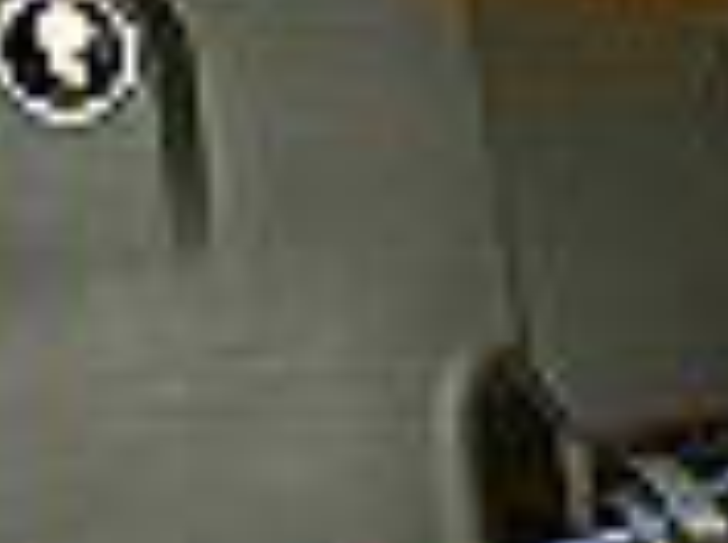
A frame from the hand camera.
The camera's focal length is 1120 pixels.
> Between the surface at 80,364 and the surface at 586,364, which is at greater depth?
From the camera's viewpoint, the farther of the surface at 80,364 and the surface at 586,364 is the surface at 586,364.
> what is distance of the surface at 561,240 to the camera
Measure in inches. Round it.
The distance between the lens and the surface at 561,240 is 21 inches.
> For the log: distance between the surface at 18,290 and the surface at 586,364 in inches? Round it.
The segment joining the surface at 18,290 and the surface at 586,364 has a length of 10 inches.
